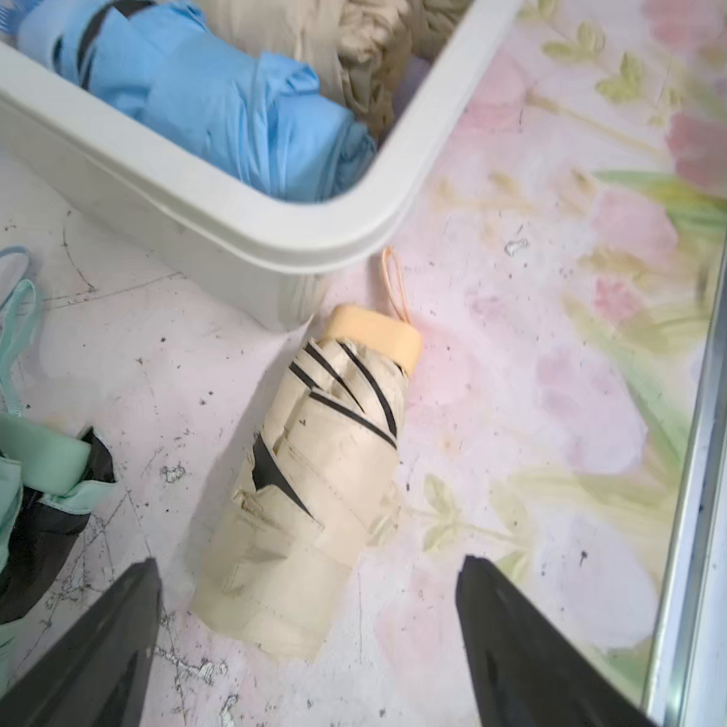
1. Measure the width of the cream umbrella at (321, 465) from the image. Not visible? Then just say "unknown".
It measures about 68 mm.
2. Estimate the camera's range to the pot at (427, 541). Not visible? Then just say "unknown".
unknown
